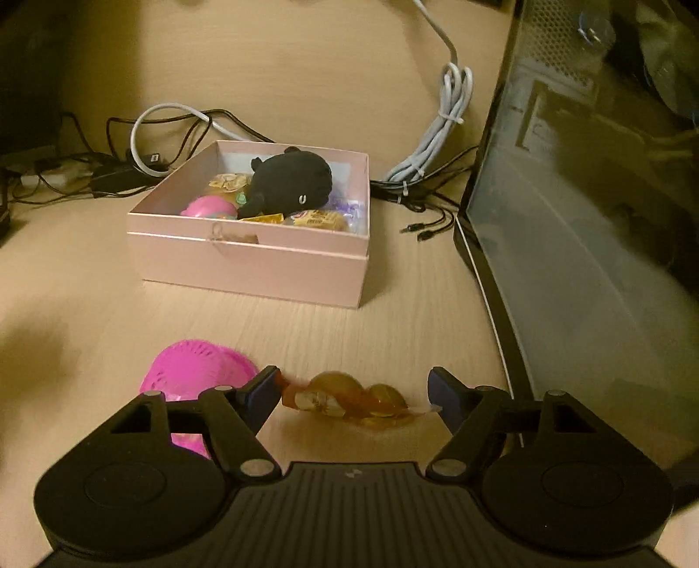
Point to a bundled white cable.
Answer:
(441, 127)

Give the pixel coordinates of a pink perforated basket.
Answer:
(197, 367)

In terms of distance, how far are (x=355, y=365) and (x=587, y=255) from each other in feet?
0.571

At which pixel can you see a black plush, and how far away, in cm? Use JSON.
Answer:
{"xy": [293, 181], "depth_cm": 31.9}

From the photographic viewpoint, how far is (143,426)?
7.1 cm

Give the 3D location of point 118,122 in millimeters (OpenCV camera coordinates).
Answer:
(-347, -280, 349)

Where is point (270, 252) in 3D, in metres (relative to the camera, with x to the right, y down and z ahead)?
(-0.056, -0.039, 0.238)

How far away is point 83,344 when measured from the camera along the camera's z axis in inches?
7.96

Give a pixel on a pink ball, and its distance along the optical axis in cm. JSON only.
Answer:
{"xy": [208, 206], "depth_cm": 26.4}

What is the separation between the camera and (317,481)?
0.055m

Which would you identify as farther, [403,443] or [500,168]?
[500,168]

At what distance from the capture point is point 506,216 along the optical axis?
259mm

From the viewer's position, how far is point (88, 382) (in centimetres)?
18.1

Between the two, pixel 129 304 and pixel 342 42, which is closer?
pixel 129 304

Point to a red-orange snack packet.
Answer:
(350, 400)

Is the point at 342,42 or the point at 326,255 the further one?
the point at 342,42

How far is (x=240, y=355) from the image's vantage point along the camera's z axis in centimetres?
22.3

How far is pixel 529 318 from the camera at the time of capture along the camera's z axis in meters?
0.202

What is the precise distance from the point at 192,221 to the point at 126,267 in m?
0.118

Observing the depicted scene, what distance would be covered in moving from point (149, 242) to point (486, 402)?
0.875ft

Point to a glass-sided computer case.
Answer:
(590, 197)

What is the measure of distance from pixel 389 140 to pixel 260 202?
20.3 centimetres

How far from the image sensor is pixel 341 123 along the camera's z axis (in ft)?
1.246
